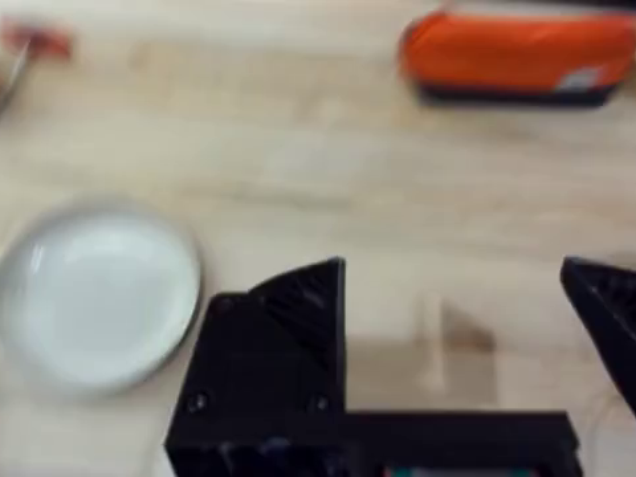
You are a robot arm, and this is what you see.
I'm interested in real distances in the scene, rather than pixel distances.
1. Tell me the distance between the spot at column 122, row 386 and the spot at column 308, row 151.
approximately 0.273 m
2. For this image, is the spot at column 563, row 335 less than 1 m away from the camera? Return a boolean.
true
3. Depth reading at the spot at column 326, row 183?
approximately 0.479 m
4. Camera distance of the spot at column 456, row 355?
approximately 0.427 m
